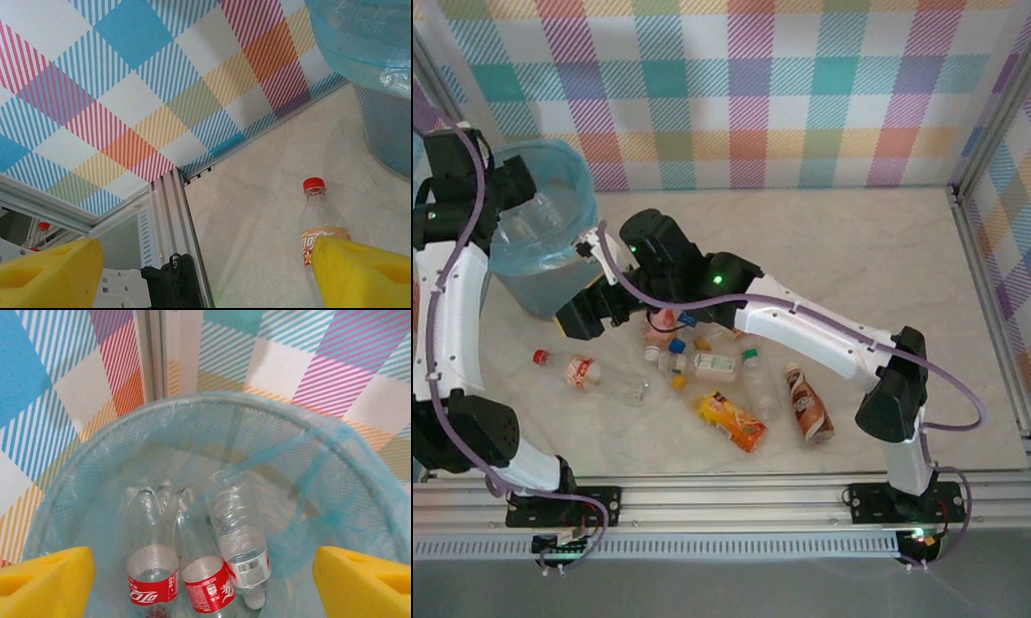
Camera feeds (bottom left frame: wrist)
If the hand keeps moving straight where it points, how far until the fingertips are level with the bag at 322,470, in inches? 5.6 inches
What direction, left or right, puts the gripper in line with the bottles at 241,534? Right
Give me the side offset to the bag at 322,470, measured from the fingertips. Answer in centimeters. 11.3 centimeters to the right
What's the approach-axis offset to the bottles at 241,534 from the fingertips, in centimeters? 18.2 centimeters
